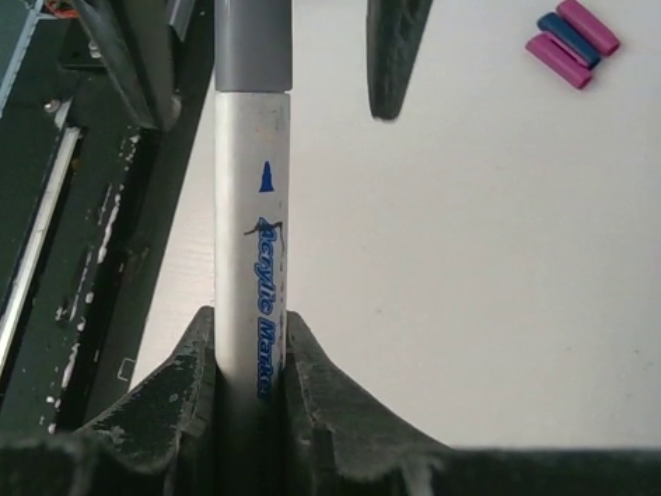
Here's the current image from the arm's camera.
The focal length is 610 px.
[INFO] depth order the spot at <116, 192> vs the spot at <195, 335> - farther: the spot at <116, 192>
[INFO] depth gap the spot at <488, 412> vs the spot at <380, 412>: 219 millimeters
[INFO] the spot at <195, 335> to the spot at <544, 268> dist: 250 millimeters
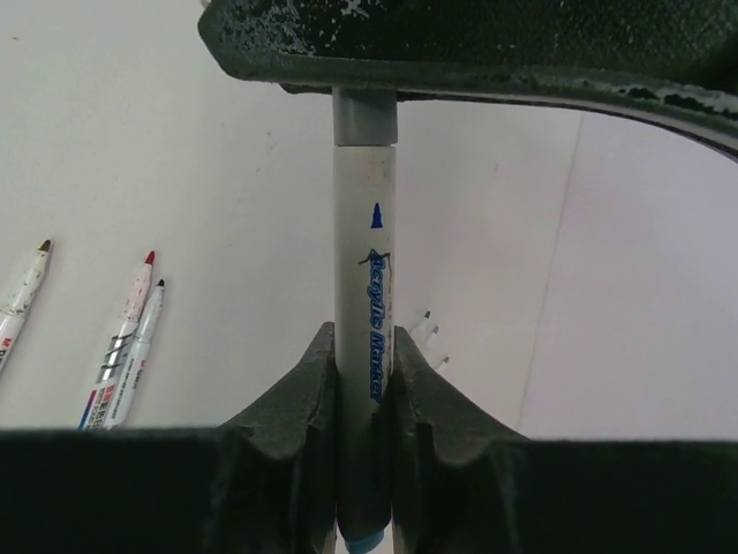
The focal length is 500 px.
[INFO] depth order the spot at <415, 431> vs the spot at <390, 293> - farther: the spot at <390, 293>
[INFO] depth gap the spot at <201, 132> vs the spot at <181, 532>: 231 millimeters
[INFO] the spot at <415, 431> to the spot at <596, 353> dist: 570 millimeters
